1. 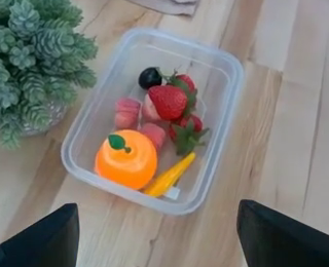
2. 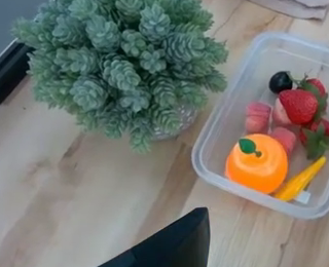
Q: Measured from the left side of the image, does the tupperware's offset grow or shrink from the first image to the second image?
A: Grow.
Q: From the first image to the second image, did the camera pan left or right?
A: Left.
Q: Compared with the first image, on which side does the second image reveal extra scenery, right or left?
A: Left.
